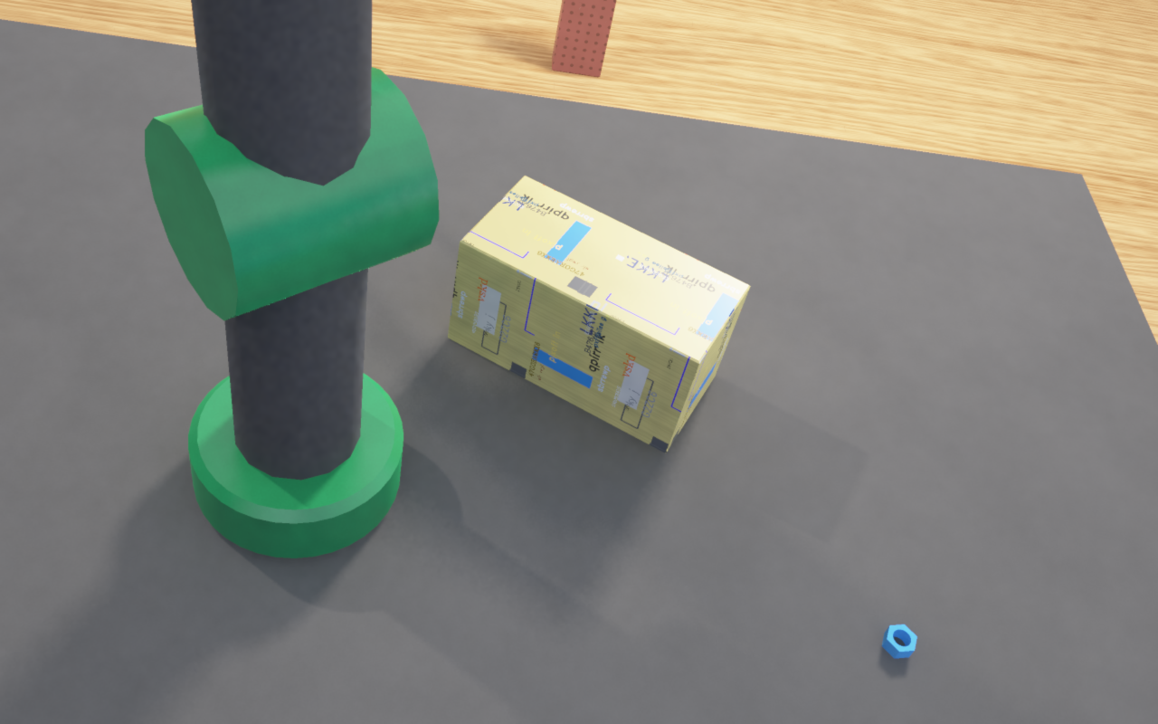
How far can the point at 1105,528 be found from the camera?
58.7 cm

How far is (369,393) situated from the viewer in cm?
52.0

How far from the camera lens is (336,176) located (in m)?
0.373

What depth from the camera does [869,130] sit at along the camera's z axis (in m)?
2.201

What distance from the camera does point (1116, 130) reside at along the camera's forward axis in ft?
7.710

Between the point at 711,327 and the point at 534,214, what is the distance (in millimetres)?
105

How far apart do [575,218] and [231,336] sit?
0.197 m

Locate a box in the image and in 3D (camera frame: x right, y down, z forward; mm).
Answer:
(593, 310), at (6, -23, 532)

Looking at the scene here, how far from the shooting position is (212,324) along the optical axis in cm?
57.6

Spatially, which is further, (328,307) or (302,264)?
(328,307)

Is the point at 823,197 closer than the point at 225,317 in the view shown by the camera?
No

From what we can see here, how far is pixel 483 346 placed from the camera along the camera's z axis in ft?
1.923

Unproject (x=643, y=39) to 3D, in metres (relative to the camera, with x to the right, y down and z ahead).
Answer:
(0.127, -0.635, 2.277)

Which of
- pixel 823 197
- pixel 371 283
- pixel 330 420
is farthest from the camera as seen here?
pixel 823 197

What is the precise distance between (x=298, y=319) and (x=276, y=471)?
0.311 feet

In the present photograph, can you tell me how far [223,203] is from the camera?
0.353 meters

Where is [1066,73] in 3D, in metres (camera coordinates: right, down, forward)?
(1.039, -0.614, 2.466)

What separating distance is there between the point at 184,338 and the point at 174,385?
0.101 feet
